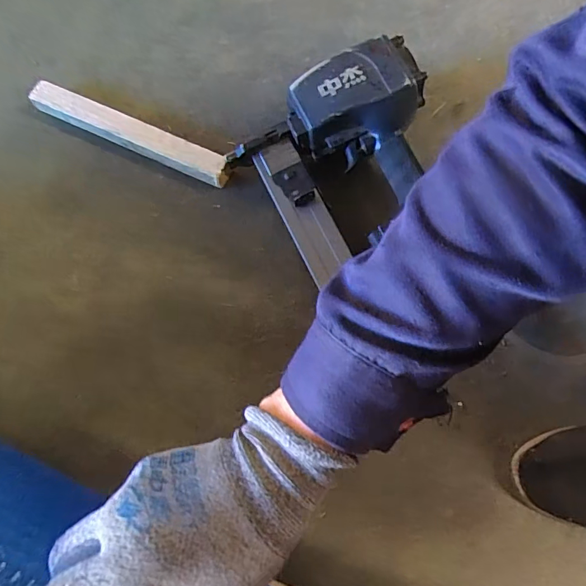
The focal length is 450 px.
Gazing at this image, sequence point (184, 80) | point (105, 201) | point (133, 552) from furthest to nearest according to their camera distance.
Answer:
point (184, 80)
point (105, 201)
point (133, 552)

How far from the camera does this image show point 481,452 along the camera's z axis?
493 mm

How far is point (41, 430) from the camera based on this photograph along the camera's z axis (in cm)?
49.6

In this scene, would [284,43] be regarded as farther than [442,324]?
Yes

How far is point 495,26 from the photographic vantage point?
2.156ft

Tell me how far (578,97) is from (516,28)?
58.0 cm

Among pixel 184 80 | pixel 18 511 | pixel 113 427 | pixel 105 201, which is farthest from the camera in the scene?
pixel 184 80

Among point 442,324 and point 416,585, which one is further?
point 416,585

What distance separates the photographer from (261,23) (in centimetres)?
68.2

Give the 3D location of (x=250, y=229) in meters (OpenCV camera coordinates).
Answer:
(-0.054, -0.082, 0.574)

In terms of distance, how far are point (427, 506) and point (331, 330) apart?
0.337m

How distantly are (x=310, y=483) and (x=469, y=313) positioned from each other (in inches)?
4.61

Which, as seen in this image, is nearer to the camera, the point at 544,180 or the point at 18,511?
the point at 544,180

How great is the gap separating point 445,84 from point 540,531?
1.844 feet

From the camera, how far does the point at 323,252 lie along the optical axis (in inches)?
19.92

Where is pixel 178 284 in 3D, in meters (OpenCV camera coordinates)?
(-0.141, -0.011, 0.549)

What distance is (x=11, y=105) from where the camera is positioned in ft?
2.079

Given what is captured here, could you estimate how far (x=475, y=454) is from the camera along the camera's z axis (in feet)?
1.611

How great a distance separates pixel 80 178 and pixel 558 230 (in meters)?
0.578

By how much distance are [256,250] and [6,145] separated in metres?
0.376

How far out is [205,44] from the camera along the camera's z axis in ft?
2.186

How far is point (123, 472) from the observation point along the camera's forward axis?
472mm

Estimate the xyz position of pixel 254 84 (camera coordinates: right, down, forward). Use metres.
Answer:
(-0.056, -0.300, 0.644)
